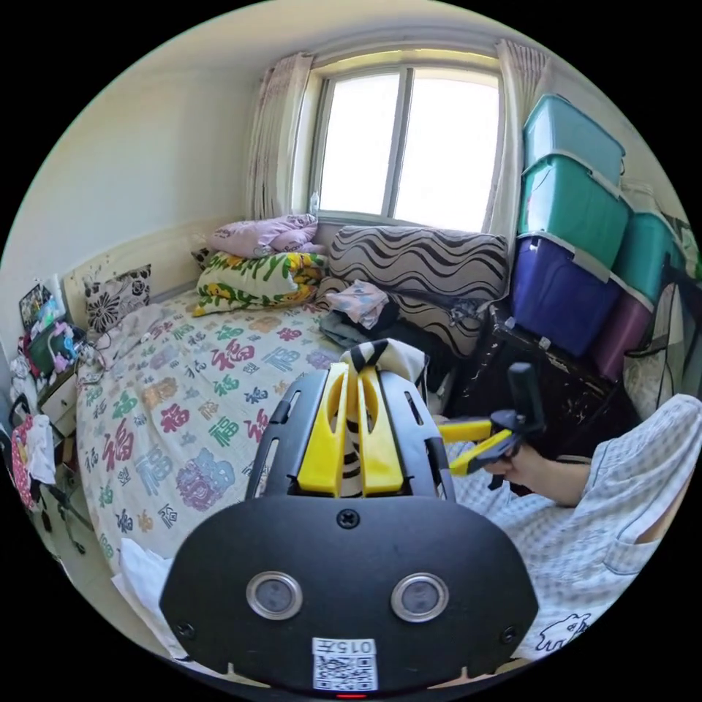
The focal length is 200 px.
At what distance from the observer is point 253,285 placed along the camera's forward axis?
54.38 inches

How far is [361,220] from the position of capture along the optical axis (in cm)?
167.7

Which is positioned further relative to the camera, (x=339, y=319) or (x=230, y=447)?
(x=339, y=319)

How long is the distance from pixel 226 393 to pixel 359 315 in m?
0.813

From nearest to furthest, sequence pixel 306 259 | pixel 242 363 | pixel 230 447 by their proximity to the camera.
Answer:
pixel 230 447 → pixel 242 363 → pixel 306 259

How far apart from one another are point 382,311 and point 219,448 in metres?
1.115

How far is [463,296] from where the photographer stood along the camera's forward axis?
1.119 meters

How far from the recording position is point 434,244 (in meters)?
1.103

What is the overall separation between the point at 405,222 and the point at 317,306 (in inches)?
41.17

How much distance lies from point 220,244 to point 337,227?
110.8cm

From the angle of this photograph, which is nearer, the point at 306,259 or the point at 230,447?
the point at 230,447

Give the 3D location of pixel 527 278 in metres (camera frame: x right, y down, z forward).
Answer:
(0.745, -0.341, 0.658)

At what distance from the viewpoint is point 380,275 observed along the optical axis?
52.39 inches

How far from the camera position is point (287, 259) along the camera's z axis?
1.320m

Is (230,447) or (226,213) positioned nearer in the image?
(230,447)

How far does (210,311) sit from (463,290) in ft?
6.082

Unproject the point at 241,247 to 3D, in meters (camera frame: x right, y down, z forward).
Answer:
(-0.931, -0.898, 1.373)

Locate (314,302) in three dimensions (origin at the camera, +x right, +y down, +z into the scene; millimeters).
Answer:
(-352, -467, 1665)

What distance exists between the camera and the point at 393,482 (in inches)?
2.44

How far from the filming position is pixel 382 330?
1176 millimetres

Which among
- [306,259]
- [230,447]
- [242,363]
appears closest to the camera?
[230,447]

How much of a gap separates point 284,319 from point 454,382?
1209mm

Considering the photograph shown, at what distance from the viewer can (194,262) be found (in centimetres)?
176.7
